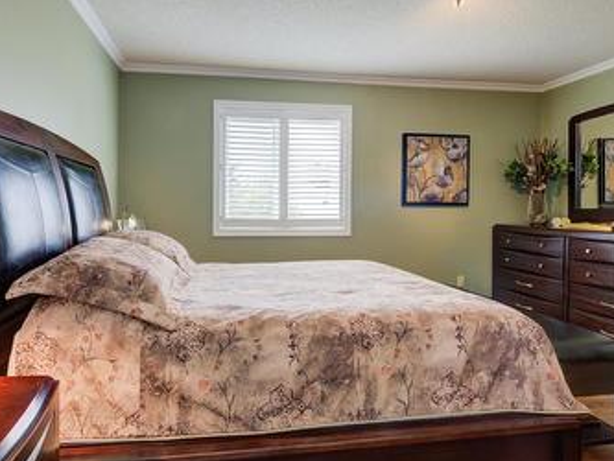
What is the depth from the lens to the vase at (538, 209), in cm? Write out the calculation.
Edge pixels: (537, 189), (538, 225)
True size parallel to the image plane ≈ 37.3 cm
Size in pixels = √((538 - 537)² + (225 - 189)²) = 36 px
Focal length ≈ 420 px
Distance from the camera = focal length · true size / size in pixels = 420 · 37.3 / 36 = 435.2 cm
